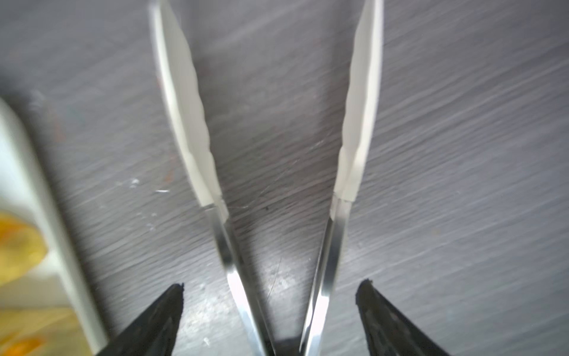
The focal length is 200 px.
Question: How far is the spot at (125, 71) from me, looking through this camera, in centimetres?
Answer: 11.6 cm

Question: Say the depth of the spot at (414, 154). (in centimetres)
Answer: 11.7 cm

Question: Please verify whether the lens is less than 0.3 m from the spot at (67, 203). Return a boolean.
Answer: True

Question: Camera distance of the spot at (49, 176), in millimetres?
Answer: 123 mm

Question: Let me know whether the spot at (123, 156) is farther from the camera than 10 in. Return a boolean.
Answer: False

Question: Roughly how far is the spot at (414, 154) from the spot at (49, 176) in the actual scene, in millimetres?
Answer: 222 mm

